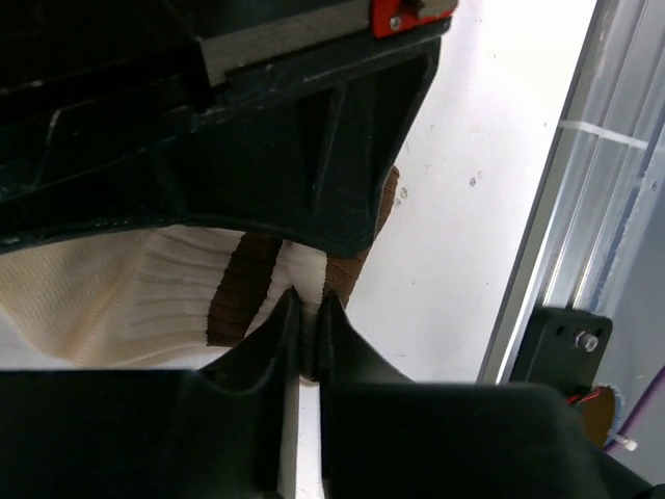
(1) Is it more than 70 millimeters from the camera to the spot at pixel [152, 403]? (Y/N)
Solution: N
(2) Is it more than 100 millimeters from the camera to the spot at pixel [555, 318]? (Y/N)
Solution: Y
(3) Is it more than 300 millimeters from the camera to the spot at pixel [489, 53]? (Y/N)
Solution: N
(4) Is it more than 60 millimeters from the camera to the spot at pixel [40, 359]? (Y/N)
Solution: Y
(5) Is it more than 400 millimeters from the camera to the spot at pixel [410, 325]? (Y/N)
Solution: N
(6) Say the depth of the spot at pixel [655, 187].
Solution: 0.248 meters or so.
